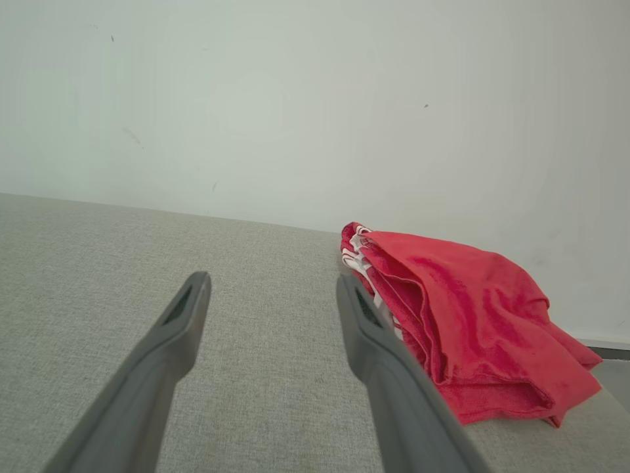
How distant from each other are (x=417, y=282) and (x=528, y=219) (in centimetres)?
61.3

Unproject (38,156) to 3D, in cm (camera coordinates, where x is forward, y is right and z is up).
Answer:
(57.2, -54.4, 15.8)

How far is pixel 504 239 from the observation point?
28.99 inches

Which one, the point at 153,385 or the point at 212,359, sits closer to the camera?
the point at 153,385

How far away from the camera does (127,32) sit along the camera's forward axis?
500 millimetres

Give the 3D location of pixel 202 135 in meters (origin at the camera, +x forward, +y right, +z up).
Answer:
(0.582, -0.208, 0.187)

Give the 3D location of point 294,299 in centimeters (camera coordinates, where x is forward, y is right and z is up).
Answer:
(31.1, -1.9, -6.0)

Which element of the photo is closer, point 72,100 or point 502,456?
point 502,456

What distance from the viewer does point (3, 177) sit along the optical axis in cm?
58.5

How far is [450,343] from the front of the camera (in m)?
0.233

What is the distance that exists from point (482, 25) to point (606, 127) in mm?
318

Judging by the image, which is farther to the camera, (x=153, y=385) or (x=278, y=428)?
(x=278, y=428)

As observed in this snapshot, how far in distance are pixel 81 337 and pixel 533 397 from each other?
333 mm

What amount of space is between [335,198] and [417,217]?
0.175 m

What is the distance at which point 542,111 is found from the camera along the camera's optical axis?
0.625m

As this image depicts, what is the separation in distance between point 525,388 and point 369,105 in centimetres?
48.7

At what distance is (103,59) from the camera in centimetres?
51.3

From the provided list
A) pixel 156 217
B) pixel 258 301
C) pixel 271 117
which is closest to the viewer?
pixel 258 301

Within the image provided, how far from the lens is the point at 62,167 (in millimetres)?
585

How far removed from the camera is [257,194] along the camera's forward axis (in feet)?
2.095

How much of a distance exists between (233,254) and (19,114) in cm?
55.6

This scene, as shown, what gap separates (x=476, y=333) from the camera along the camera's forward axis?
254mm

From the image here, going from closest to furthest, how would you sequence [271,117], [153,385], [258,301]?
[153,385], [258,301], [271,117]
